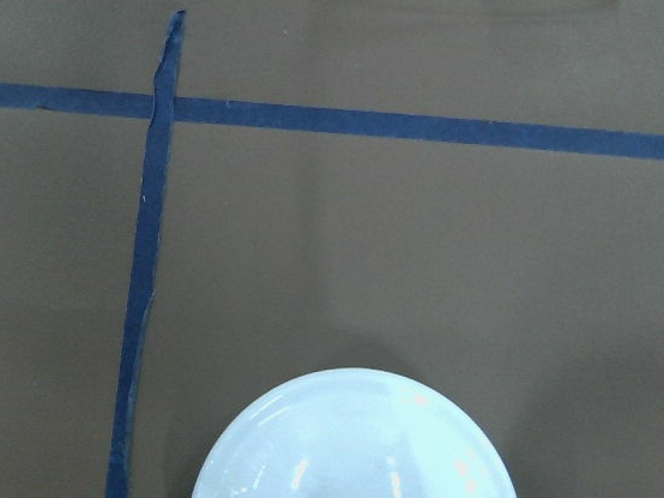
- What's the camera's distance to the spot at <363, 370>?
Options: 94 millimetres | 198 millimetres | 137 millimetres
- 198 millimetres
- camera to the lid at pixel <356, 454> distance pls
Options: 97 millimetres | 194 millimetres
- 194 millimetres
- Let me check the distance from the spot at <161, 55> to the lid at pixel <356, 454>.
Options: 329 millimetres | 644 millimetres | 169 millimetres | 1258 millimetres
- 169 millimetres
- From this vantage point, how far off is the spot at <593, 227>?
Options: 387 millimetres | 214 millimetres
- 214 millimetres
